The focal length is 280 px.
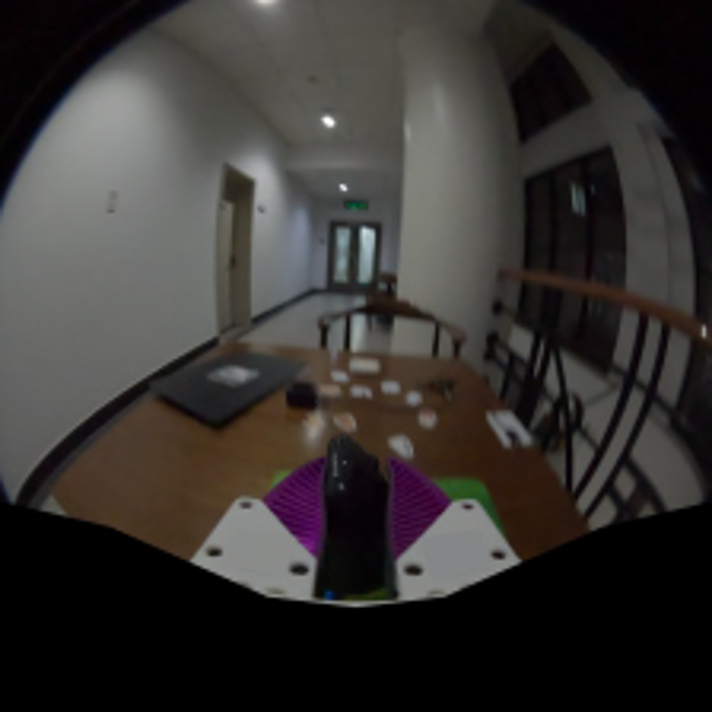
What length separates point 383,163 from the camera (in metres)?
3.790

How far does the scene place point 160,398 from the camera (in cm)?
42.9

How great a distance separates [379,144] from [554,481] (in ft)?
16.178

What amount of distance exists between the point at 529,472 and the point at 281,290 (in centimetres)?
509.4

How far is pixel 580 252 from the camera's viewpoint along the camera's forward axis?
311.2 centimetres

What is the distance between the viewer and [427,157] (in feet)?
4.313

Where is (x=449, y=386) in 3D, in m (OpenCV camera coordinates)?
(0.200, 0.067, 0.573)

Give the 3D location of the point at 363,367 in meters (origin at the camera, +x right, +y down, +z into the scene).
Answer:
(0.016, 0.027, 0.622)

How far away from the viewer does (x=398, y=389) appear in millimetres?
560

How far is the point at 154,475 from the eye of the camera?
254mm

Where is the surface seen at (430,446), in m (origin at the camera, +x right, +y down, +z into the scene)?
(0.108, 0.133, 0.381)

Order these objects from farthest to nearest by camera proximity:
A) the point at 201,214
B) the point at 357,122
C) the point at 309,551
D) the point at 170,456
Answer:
1. the point at 357,122
2. the point at 201,214
3. the point at 170,456
4. the point at 309,551

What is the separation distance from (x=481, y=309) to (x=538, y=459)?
1264 mm

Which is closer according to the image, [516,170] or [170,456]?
[170,456]

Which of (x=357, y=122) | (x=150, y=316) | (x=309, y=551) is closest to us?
(x=309, y=551)

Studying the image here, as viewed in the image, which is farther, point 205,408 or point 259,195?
point 259,195

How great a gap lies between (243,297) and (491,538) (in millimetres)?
3908

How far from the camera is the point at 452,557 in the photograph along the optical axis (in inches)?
2.52

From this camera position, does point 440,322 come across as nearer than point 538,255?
Yes

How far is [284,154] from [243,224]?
1.617 metres

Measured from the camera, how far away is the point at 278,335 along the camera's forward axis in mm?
3514

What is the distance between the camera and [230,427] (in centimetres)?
38.6

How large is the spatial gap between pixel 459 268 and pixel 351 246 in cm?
572.7
